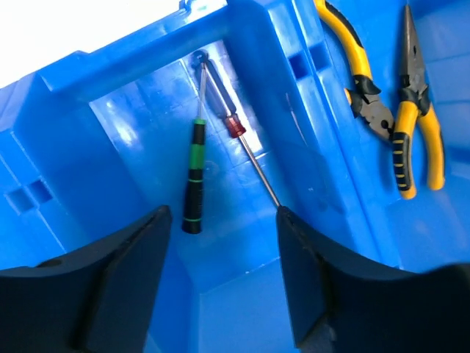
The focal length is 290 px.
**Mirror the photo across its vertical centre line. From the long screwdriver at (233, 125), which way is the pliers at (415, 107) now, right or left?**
left

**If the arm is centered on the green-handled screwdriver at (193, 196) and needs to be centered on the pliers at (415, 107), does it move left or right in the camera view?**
right

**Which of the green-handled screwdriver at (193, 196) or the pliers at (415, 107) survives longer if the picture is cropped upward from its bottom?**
the pliers

